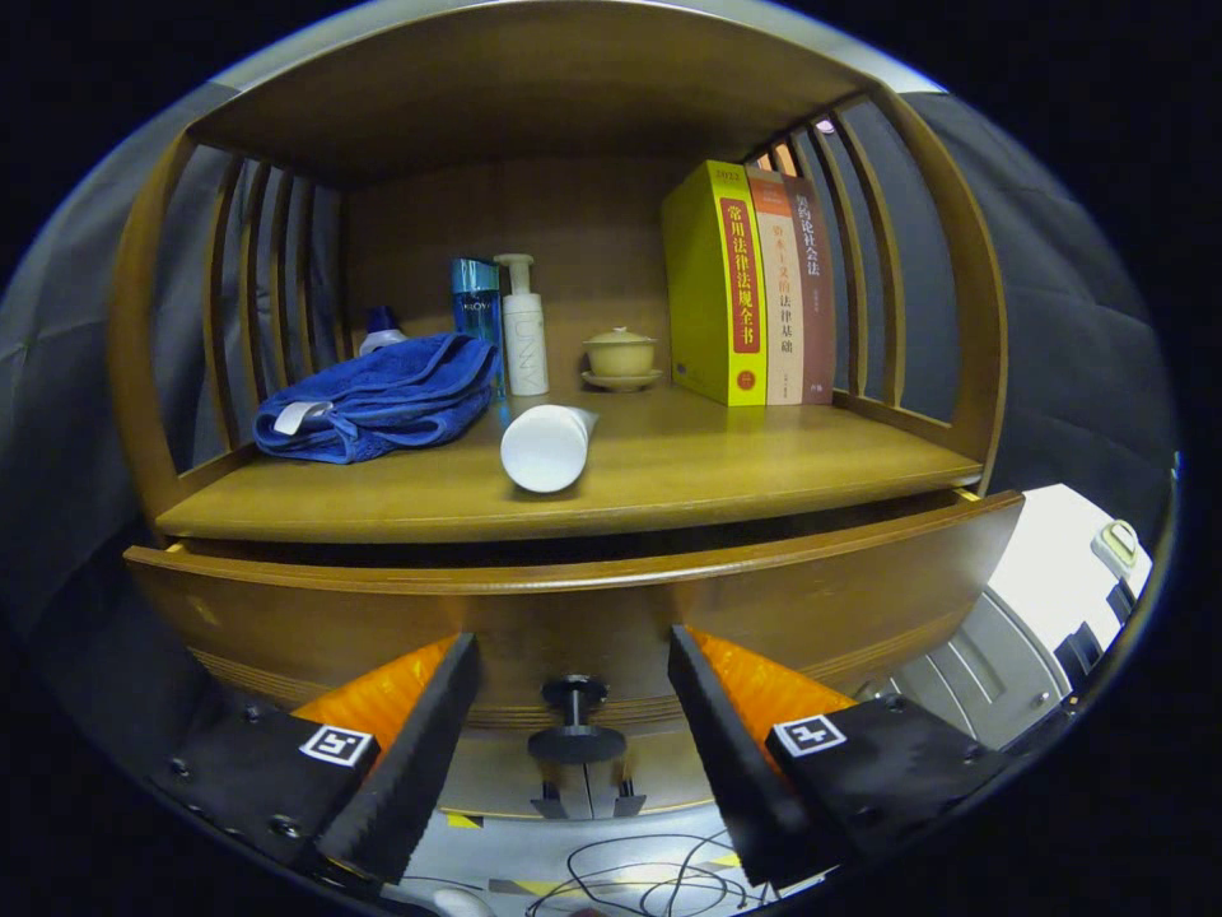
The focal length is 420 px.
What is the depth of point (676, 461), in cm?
23.4
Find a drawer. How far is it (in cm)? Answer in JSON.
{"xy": [383, 611], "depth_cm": 13.6}
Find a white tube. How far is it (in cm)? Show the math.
Position in the image: (544, 446)
Edge pixels: (501, 438), (587, 458)
Size in pixels = sqrt((587 - 501)^2 + (458 - 438)^2) = 88 px
Physical size: about 4.0 cm
Distance from the camera = focal length * physical size / size in pixels = 420 * 4.0 / 88 = 19.1 cm
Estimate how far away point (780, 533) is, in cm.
18.4
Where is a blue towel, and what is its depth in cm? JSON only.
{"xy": [383, 396], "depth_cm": 27.7}
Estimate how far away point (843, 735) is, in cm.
5.6
